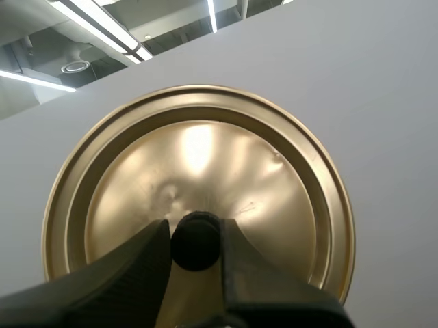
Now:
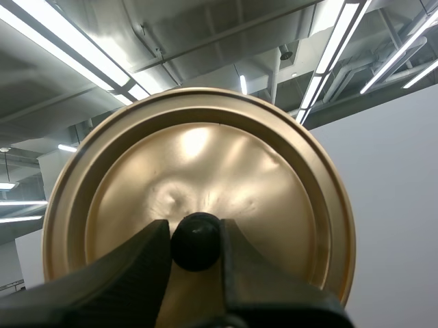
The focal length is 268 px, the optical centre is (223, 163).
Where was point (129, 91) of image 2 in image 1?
[71, 0]
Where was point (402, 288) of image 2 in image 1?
[375, 194]
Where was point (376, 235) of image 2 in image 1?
[353, 138]
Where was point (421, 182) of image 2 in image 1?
[411, 75]
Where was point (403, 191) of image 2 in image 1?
[389, 86]
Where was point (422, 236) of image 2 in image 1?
[404, 138]
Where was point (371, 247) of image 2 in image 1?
[347, 153]
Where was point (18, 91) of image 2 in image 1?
out of view
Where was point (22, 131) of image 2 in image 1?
out of view
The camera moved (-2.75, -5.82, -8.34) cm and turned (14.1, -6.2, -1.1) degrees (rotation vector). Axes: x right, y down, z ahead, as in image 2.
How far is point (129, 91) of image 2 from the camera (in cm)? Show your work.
Match in image 1: (71, 0)
Lens distortion: small
Corrected for the turn = (71, 0) rotated by (-14.1, 6.2, 1.1) degrees = (123, 83)
Shift in y = 83 - 91 = -8 px, too small to triangulate
Estimated depth ≈ 226.9 cm
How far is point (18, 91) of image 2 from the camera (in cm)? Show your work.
Match in image 1: out of view, so can't triangulate
Estimated depth ≈ 219.9 cm
